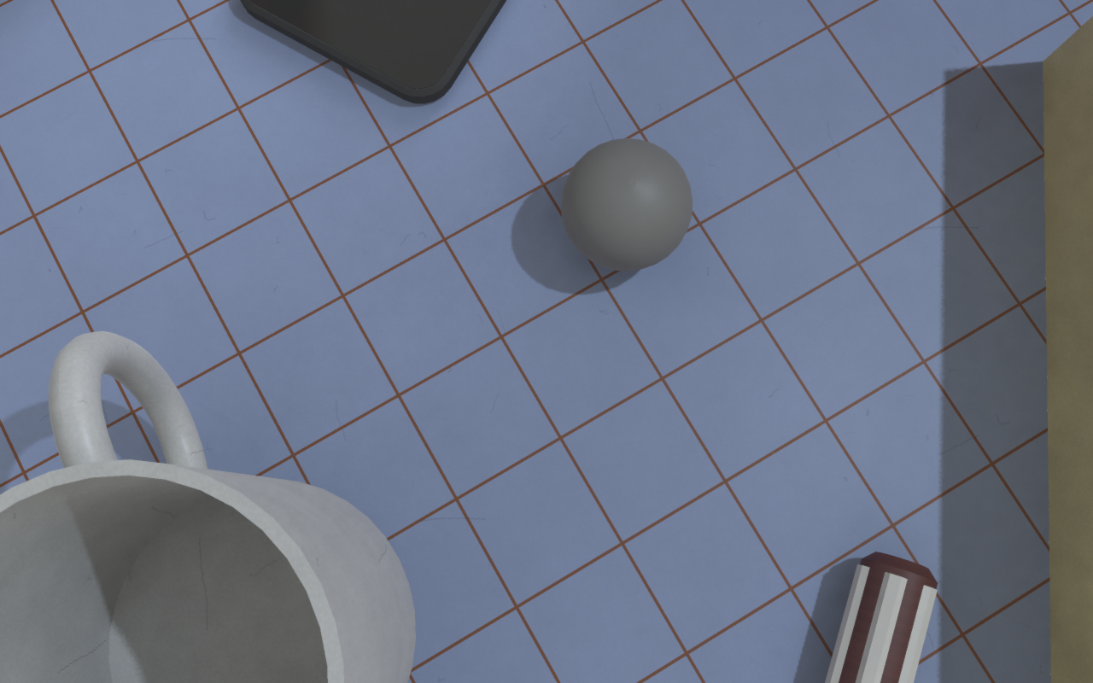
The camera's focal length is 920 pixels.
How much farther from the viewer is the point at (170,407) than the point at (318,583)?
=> About 70 millimeters
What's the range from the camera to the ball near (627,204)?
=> About 247 millimeters
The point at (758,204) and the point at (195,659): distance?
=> About 211 millimeters
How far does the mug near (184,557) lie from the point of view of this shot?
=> About 262 millimeters
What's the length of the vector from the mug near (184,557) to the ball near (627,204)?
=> About 159 millimeters
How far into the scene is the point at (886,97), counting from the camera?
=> About 292 millimeters
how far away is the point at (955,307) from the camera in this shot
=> About 280 millimeters
